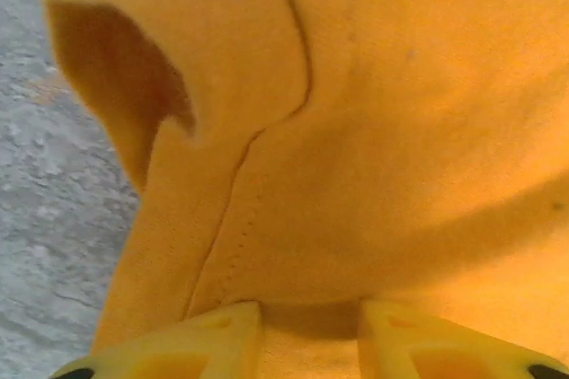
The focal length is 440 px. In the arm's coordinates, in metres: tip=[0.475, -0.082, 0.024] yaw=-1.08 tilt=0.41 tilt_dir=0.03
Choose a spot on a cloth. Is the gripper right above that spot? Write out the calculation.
Cloth: at (364, 91)
Spot straight below the gripper: (306, 323)
Offset right in the image ~ 0.010 m
Offset up in the image ~ 0.048 m
Image right, in the arm's axes = (cos(yaw), sin(yaw)) = (cos(-1.08), sin(-1.08)) = (0.471, -0.882)
Image up, in the arm's axes = (-sin(yaw), cos(yaw)) = (0.882, 0.471)
Move = offset right * image right + offset up * image up = 0.010 * (0.471, -0.882) + 0.048 * (0.882, 0.471) = (0.047, 0.014) m
New position = tip + move = (0.475, -0.082) + (0.047, 0.014) = (0.522, -0.068) m
Length of the move = sqrt(0.047**2 + 0.014**2) = 0.049 m
Lined up (within 0.02 m)? 0.049 >= 0.02, so no
